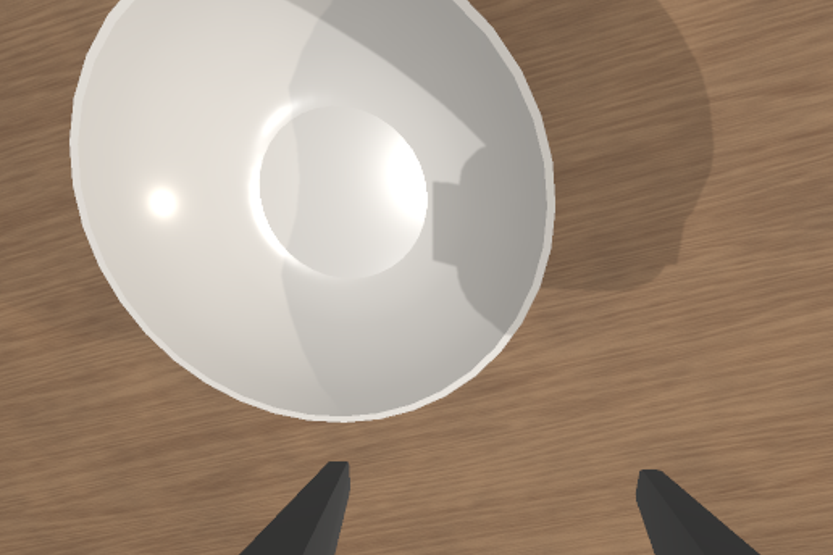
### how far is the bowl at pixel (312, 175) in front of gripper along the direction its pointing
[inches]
6.0

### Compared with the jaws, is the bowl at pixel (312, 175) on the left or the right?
left

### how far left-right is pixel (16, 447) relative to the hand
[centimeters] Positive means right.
-26.7

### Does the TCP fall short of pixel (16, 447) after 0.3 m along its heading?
no

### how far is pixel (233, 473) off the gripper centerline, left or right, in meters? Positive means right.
-0.141

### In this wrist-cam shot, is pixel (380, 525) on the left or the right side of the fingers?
left

